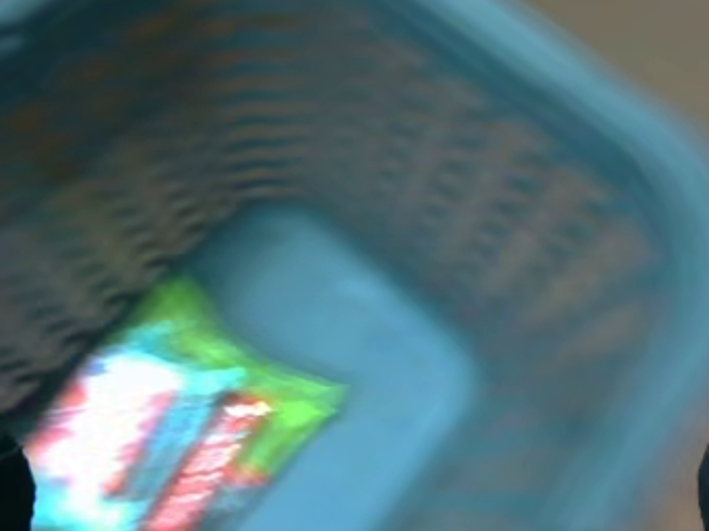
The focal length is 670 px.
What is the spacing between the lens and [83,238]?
377 mm

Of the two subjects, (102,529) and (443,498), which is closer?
(102,529)

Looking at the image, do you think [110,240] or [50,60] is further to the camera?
[110,240]

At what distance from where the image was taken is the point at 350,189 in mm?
444

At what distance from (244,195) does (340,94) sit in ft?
0.472

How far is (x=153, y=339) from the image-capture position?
452 mm

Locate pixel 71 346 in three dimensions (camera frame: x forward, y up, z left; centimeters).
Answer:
(43.6, -5.1, 18.1)

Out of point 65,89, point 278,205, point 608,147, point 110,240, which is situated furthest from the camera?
point 278,205

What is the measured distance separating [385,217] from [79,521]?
25.8 cm

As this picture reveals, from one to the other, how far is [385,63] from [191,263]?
0.231 metres

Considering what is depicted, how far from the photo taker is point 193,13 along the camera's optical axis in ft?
1.019

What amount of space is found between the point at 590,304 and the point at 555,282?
2.7cm

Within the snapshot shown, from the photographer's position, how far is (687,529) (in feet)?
1.546

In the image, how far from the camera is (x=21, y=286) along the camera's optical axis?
0.363m

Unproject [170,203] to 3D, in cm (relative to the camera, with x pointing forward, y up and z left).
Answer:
(41.7, 3.9, 11.4)

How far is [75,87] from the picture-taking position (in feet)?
0.970

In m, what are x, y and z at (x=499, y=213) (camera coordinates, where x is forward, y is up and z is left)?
(0.351, 0.027, -0.076)

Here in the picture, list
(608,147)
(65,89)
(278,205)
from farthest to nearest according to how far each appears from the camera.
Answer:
(278,205), (65,89), (608,147)

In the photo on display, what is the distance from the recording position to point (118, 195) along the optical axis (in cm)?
37.3

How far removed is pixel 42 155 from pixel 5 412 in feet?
0.657

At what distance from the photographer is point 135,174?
0.371 meters

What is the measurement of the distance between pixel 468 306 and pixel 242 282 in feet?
0.536

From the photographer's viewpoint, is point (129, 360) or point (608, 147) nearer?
point (608, 147)
